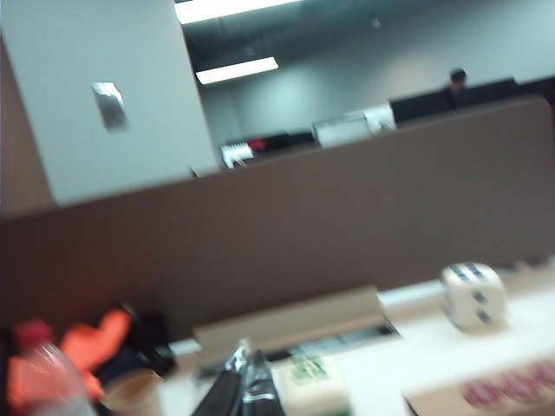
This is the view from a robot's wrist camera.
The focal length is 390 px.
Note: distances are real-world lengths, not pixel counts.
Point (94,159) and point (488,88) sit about 2.57 m from each other.
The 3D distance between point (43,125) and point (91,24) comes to 0.48 m.
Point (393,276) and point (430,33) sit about 4.65 m from each other.
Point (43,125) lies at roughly 1.71 m from the camera.
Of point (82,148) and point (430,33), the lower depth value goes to point (82,148).
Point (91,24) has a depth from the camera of 1.68 m.
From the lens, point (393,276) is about 0.81 m away.
